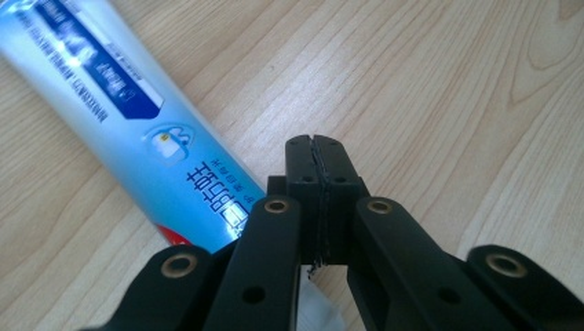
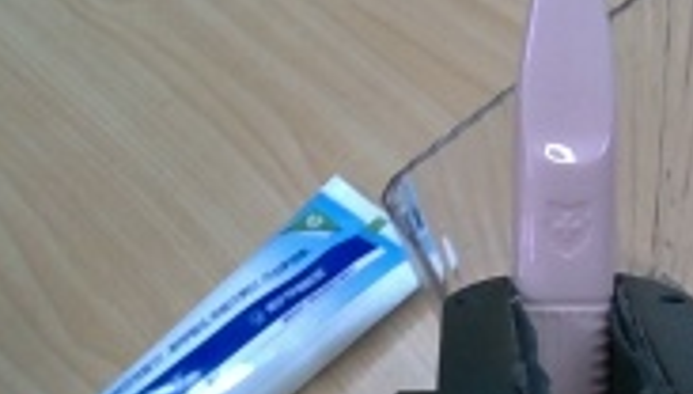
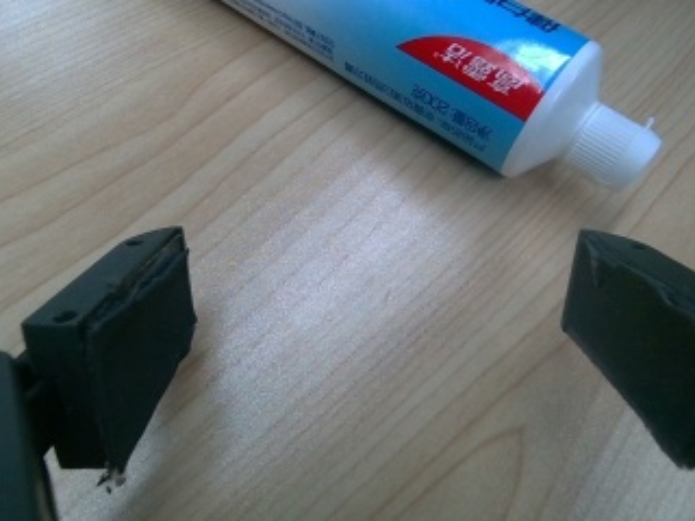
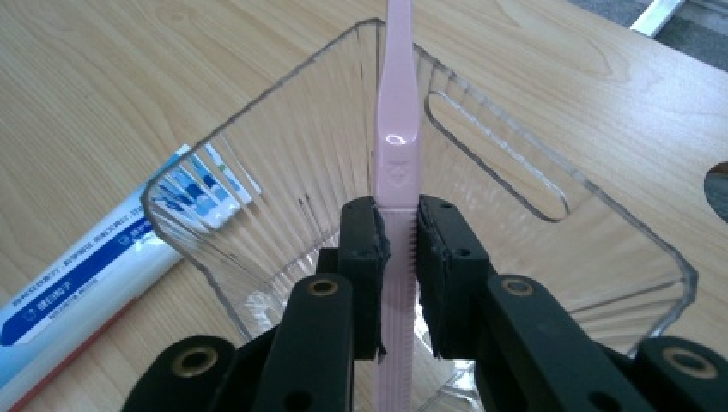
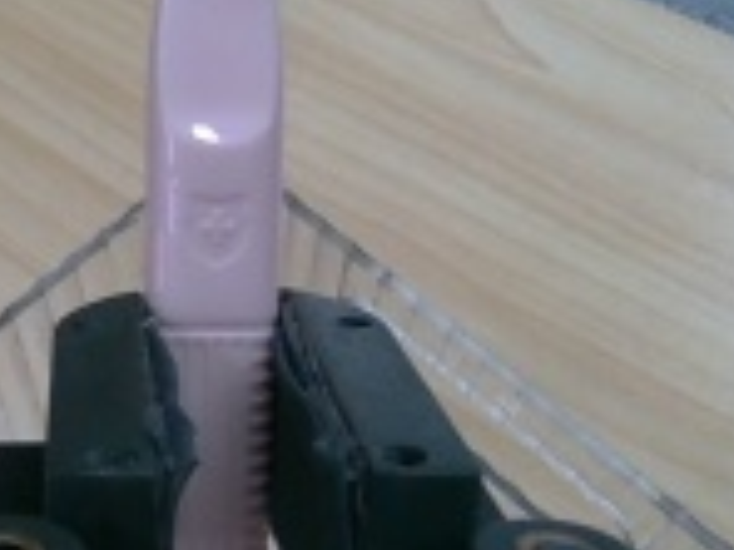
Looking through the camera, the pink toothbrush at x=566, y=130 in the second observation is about 92 mm away.
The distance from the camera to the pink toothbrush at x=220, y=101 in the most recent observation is 92 mm.
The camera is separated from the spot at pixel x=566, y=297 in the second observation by 92 mm.
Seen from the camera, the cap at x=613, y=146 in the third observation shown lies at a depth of 112 mm.
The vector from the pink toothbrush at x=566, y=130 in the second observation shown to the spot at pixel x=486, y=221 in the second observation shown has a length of 104 mm.
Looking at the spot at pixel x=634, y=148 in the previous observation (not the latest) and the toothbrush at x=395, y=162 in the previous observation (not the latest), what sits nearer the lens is the toothbrush at x=395, y=162 in the previous observation (not the latest).
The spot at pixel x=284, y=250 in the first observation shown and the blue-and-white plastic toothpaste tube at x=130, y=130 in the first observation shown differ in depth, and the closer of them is the spot at pixel x=284, y=250 in the first observation shown.
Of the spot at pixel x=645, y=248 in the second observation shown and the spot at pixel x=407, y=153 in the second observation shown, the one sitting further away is the spot at pixel x=407, y=153 in the second observation shown.
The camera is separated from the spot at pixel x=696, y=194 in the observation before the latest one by 211 mm.
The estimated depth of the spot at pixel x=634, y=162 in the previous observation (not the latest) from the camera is 221 mm.
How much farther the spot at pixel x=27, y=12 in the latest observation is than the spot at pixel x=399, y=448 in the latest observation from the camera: 267 mm.
